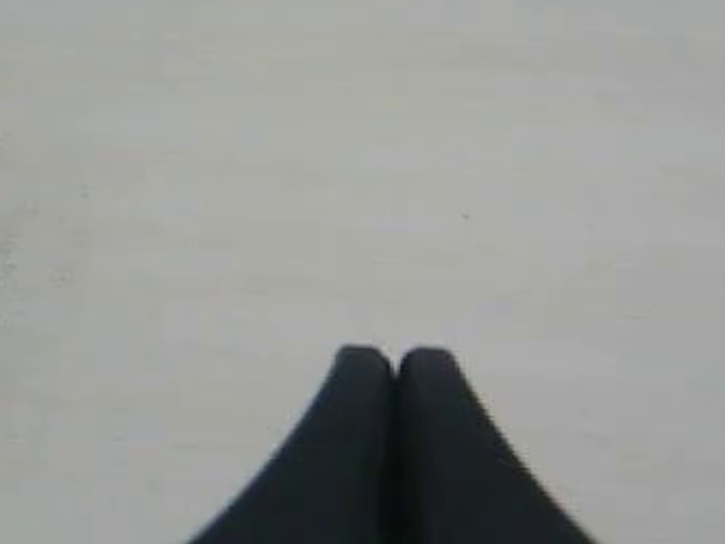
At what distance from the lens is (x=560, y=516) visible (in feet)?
0.276

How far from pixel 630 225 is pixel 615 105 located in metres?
0.091

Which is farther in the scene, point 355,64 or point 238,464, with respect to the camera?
point 355,64

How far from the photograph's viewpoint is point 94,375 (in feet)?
1.235

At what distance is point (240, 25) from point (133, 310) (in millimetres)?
224

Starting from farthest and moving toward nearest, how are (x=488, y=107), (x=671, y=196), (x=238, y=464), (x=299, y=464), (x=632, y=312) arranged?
(x=488, y=107)
(x=671, y=196)
(x=632, y=312)
(x=238, y=464)
(x=299, y=464)

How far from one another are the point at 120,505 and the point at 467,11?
0.344 meters

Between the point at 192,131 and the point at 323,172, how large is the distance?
71mm

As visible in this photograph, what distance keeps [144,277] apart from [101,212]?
49mm

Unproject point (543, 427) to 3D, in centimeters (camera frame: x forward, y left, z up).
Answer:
(35.2, -5.8, -4.9)

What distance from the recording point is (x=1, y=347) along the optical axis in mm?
388

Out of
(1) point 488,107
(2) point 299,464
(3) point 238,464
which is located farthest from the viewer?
(1) point 488,107

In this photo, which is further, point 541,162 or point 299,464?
point 541,162

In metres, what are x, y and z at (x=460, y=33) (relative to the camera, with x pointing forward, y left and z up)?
(0.554, -0.052, 0.125)

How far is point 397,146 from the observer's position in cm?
47.5

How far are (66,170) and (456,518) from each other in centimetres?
41.4

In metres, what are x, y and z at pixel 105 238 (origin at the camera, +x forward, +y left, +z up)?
(0.433, 0.103, 0.014)

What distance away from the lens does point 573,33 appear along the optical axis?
0.551m

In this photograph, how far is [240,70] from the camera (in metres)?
0.532

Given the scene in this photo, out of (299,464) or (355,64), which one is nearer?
(299,464)

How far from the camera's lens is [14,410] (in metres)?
0.366

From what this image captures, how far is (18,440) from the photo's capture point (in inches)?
14.03

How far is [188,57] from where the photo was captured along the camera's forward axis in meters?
0.544
